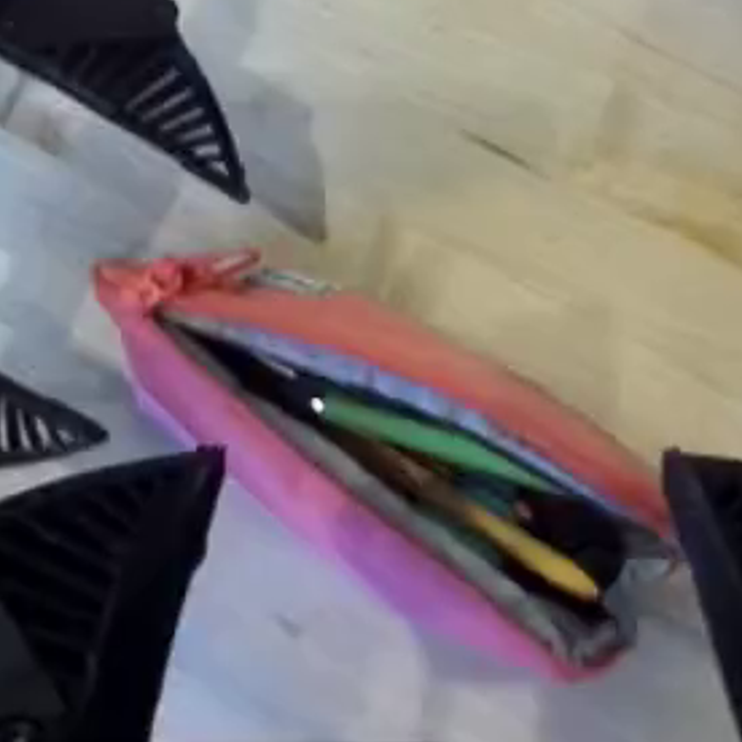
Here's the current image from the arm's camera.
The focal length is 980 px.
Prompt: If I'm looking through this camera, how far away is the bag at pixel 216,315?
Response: 12.6 inches

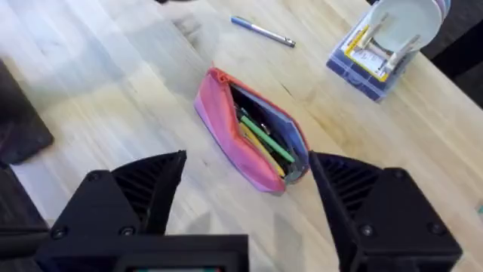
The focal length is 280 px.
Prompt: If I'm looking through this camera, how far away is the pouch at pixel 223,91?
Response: 16.8 inches

